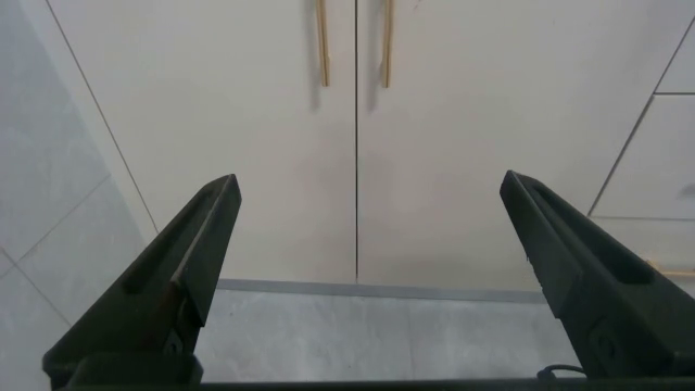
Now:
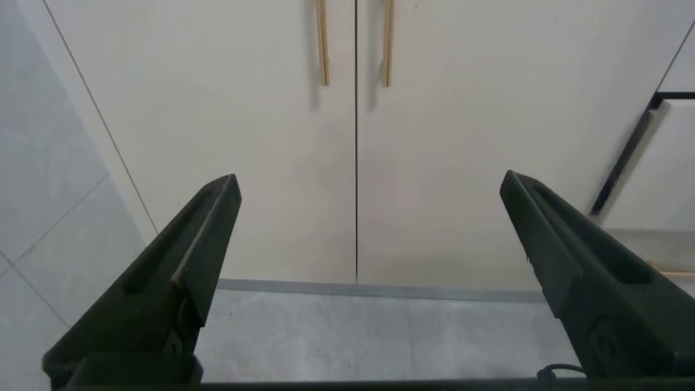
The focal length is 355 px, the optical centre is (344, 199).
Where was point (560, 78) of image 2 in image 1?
[560, 79]
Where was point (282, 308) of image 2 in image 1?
[283, 309]
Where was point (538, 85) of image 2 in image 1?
[537, 86]
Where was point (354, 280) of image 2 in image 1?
[354, 281]
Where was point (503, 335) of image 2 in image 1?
[503, 335]
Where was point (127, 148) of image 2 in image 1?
[128, 148]
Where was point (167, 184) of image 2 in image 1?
[168, 184]
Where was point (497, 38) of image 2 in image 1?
[497, 39]
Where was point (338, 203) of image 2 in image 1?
[338, 204]
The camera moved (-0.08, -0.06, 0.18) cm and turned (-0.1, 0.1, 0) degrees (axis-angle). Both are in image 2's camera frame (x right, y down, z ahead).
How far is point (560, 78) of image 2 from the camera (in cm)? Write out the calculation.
In image 1: (560, 79)
Lens distortion: small
Corrected for the turn = (560, 79) rotated by (0.1, -0.1, 0) degrees = (559, 78)
Shift in x = 559 - 560 = -1 px, too small to triangulate
Estimated depth ≈ 46.0 cm
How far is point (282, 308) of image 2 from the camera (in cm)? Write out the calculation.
In image 1: (283, 309)
Lens distortion: small
Corrected for the turn = (283, 309) rotated by (0.1, -0.1, 0) degrees = (282, 308)
Shift in x = 282 - 282 = 0 px, too small to triangulate
Estimated depth ≈ 82.3 cm
